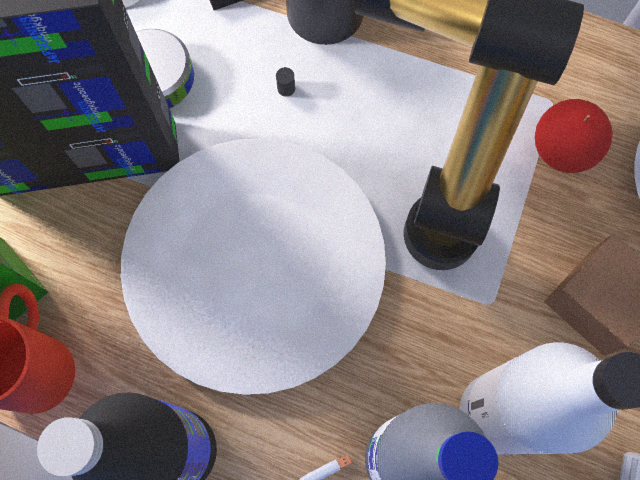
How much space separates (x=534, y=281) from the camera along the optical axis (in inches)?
28.10

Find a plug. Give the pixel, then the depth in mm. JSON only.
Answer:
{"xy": [327, 469], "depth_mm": 650}

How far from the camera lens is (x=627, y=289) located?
651mm

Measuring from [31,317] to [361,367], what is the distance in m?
0.316

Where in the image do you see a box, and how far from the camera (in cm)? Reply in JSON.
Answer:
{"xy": [602, 296], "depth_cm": 64.9}

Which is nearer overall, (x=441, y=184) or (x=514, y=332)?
(x=441, y=184)

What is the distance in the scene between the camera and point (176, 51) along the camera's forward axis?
0.750m

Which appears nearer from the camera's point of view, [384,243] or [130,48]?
[130,48]

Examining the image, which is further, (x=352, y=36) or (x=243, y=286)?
(x=352, y=36)

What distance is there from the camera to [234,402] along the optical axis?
68.0 centimetres

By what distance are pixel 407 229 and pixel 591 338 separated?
20.4cm

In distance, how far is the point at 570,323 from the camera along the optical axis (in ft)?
2.282

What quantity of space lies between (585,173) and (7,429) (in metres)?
1.323

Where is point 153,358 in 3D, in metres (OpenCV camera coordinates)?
(-0.161, 0.115, 0.692)

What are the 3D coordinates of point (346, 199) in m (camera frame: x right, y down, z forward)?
(0.027, -0.041, 0.722)

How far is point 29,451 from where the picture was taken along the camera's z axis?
152.3cm

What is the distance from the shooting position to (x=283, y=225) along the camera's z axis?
2.384 feet

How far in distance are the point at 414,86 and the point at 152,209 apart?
1.013 ft

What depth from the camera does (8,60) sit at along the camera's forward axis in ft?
1.703
